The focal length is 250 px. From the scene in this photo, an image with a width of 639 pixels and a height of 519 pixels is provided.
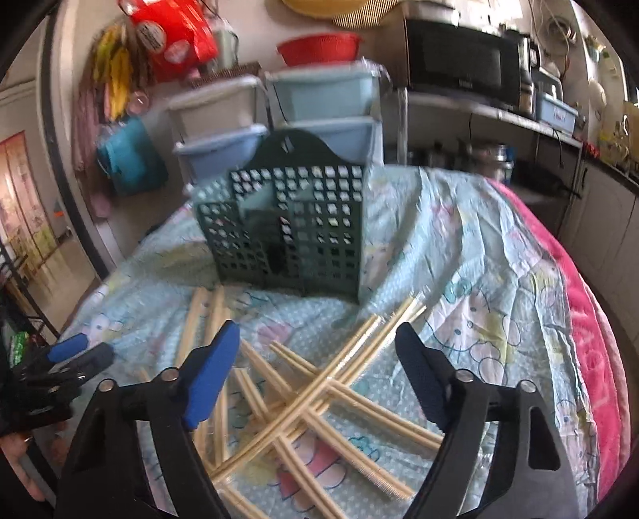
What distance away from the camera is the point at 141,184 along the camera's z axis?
85.9 cm

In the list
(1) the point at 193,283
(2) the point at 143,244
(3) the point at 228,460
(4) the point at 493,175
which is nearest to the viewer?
(3) the point at 228,460

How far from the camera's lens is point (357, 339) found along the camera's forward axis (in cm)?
19.9

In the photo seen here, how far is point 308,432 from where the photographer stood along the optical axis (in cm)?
14.5

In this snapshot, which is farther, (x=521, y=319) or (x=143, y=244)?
(x=143, y=244)

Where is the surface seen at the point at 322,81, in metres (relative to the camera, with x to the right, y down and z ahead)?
(0.015, -0.505, 0.548)

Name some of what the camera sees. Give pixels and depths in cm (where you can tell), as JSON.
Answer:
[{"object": "dark green lattice utensil holder", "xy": [289, 236], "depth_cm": 22.3}, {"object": "pink blanket", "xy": [590, 339]}]

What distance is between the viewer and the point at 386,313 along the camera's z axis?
0.731ft

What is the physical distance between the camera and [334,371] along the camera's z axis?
17.4cm

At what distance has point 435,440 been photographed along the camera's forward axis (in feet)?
0.395

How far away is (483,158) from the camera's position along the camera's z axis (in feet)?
2.291

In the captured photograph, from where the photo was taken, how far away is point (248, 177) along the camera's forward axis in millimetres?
272

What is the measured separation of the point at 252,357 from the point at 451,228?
323mm

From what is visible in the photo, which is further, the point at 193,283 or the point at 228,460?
the point at 193,283

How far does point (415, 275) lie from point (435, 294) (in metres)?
0.037

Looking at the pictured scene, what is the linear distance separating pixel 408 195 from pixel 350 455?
0.428m

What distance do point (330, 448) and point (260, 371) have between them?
83mm

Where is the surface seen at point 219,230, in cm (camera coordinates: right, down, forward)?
(-10.2, -3.4, 24.2)
